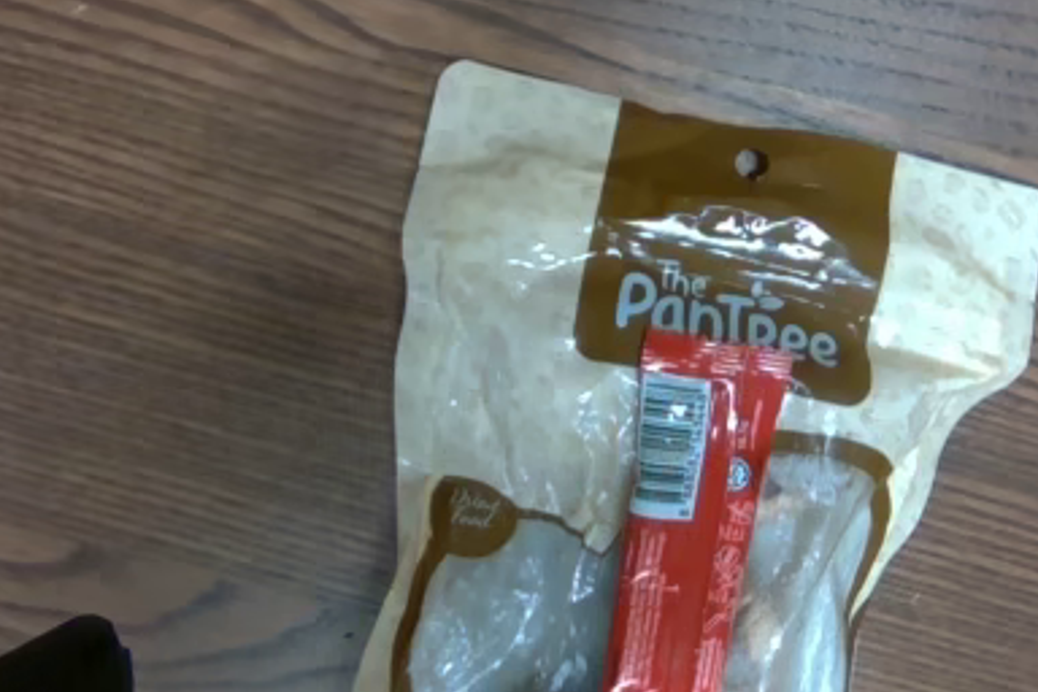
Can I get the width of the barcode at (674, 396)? About 0.014 meters
